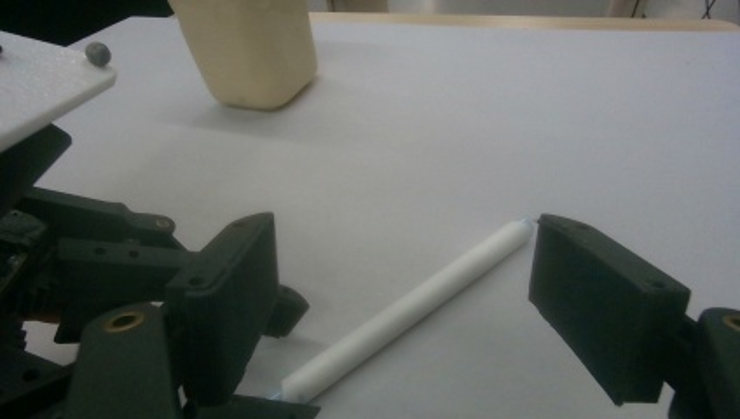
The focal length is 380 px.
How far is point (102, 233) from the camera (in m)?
0.12
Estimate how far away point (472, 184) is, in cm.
23.4
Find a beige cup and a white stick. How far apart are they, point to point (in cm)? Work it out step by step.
Beige cup: pixel (248, 35), depth ≈ 27.8 cm
White stick: pixel (304, 384), depth ≈ 14.7 cm
Offset in the image plane ≈ 20.6 cm
Depth offset = 27.8 - 14.7 = 13.1 cm
Total distance = sqrt(offset in the image plane^2 + depth offset^2) = sqrt(20.6^2 + 13.1^2) = 24.4 cm
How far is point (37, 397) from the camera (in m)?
0.07
